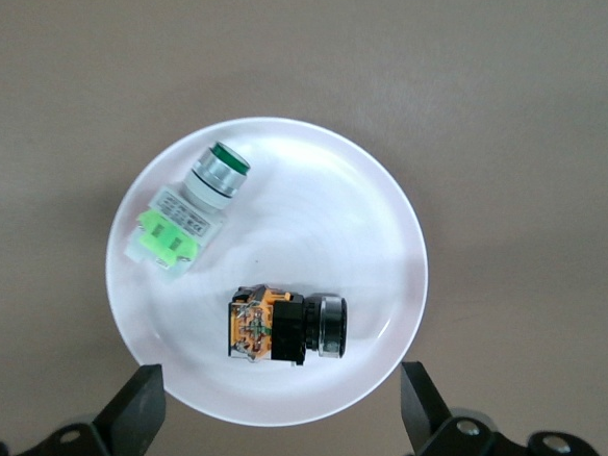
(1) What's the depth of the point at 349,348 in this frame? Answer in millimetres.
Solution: It's roughly 255 millimetres from the lens.
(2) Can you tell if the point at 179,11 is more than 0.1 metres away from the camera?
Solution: yes
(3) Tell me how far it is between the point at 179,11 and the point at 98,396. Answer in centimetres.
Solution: I get 24.5 centimetres.
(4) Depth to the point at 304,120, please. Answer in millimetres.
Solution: Around 233 millimetres.
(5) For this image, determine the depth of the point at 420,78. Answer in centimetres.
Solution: It's about 22.7 centimetres away.
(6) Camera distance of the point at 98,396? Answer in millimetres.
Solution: Roughly 266 millimetres from the viewpoint.
